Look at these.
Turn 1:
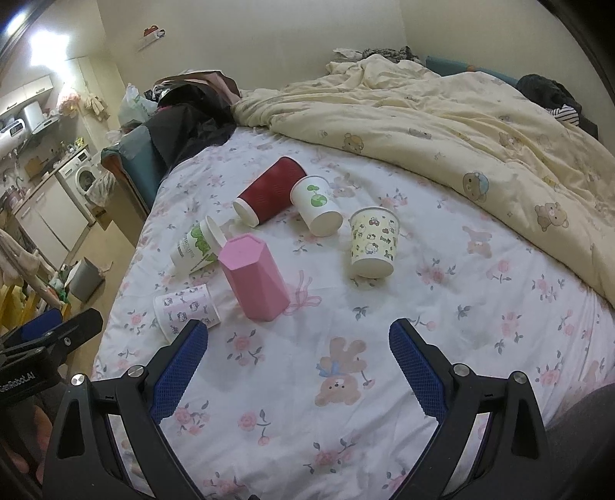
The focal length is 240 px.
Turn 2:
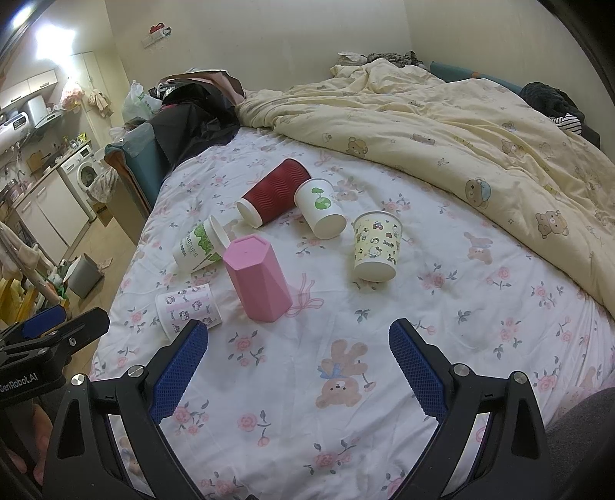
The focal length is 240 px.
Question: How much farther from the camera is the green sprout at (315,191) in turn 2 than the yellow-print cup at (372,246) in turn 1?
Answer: 93 millimeters.

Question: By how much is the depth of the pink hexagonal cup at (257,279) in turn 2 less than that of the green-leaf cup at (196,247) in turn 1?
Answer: 89 millimeters.

